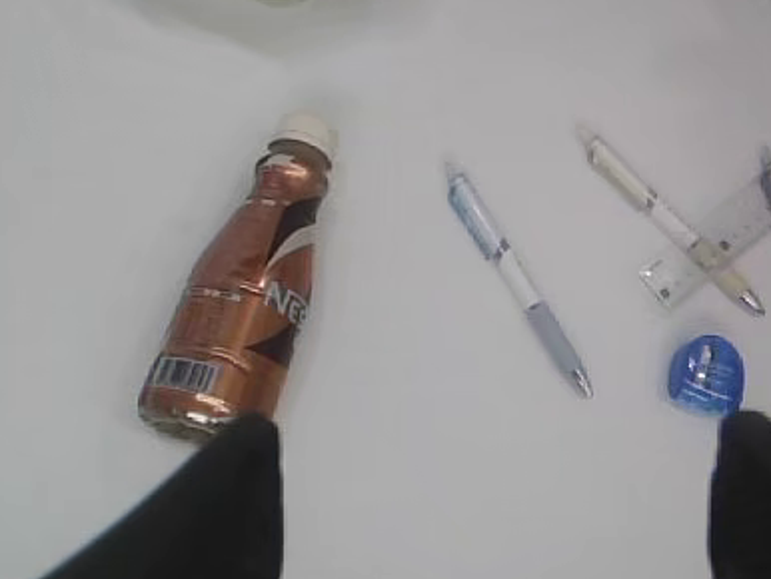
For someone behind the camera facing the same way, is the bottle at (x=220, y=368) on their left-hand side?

Yes

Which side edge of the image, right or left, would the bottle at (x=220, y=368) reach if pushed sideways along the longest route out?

Right

